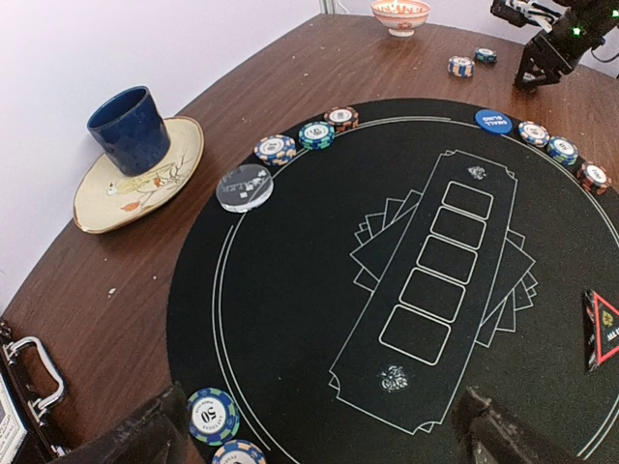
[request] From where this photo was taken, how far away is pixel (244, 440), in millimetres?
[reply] 195 mm
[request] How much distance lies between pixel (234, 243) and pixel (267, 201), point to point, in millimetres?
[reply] 54 mm
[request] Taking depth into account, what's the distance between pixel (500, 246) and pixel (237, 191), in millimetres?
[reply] 256 mm
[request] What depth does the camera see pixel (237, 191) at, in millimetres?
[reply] 323 mm
